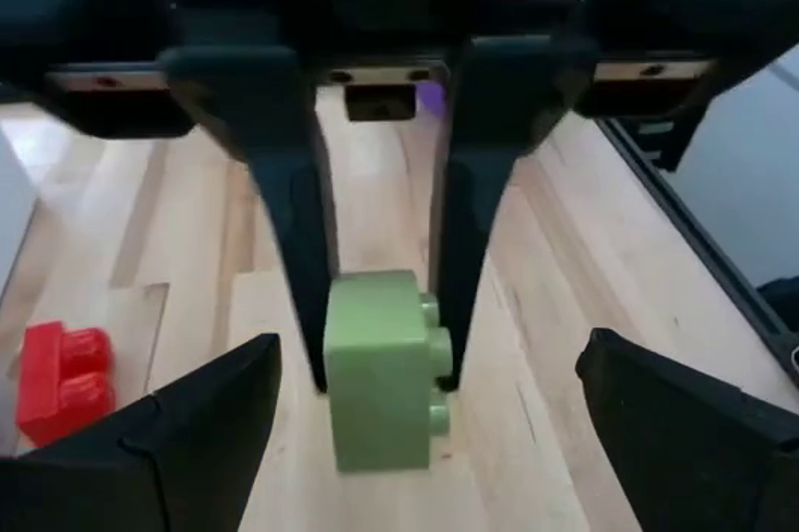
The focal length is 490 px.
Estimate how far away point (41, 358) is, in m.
0.258
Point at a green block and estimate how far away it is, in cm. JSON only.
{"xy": [385, 338], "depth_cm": 9.0}
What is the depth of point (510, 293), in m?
0.320
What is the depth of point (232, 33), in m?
0.101
